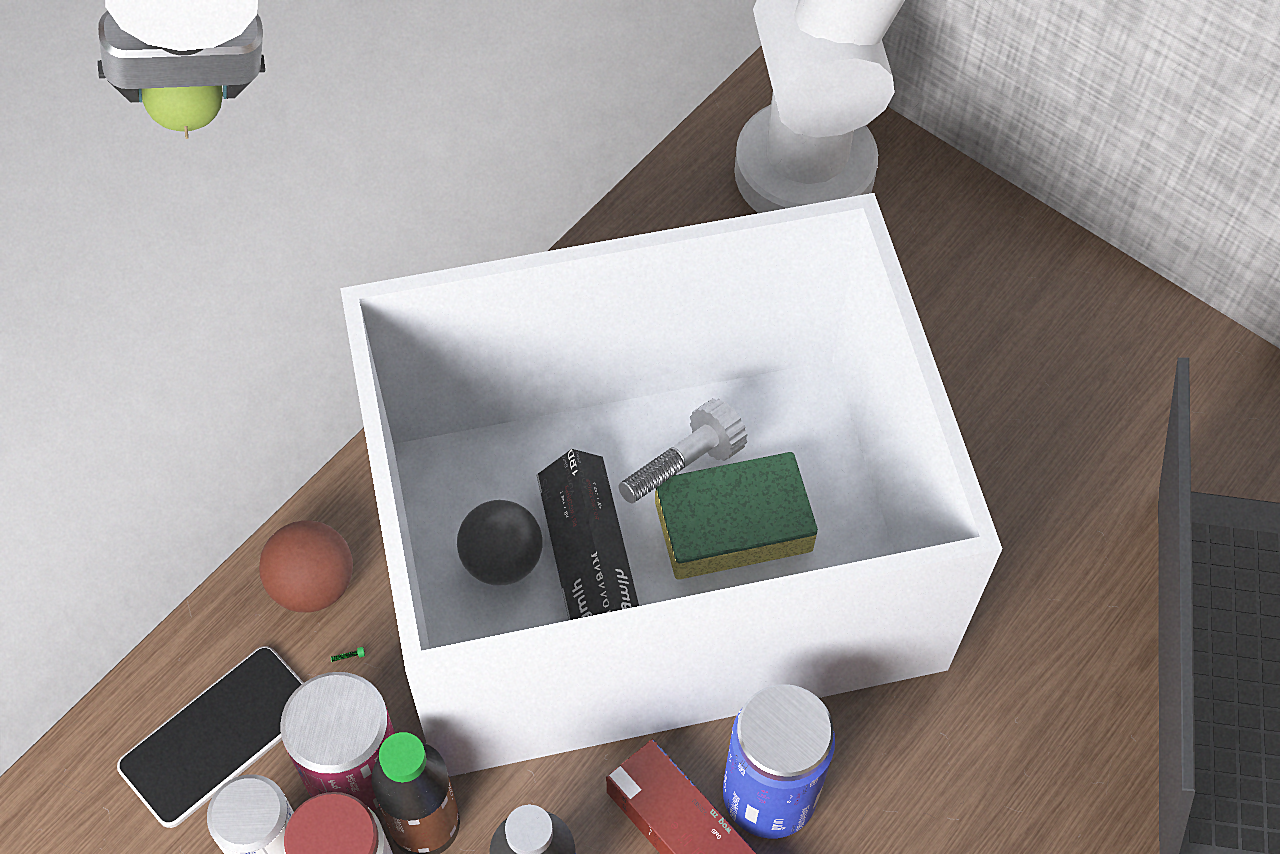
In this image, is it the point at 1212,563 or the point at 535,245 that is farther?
the point at 535,245

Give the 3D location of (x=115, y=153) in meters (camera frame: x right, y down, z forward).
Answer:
(-0.714, -0.372, 2.376)

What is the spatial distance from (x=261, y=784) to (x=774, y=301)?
53.8cm

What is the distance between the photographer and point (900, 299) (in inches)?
49.42

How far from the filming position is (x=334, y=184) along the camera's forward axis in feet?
7.723

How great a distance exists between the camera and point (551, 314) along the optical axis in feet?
4.347

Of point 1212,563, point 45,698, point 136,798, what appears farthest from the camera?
point 45,698

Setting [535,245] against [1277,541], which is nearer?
[1277,541]

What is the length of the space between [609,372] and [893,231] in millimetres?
313

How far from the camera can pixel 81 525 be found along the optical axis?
2101 mm

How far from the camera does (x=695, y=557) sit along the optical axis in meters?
1.352

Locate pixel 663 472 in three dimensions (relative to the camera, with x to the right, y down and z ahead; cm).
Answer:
(1.8, 3.6, 136.9)

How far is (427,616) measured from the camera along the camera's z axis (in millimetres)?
1365

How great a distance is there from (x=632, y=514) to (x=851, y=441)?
0.194 metres

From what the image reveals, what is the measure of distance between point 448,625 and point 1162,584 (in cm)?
55.3

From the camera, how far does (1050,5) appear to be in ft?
4.575

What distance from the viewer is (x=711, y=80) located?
8.036ft
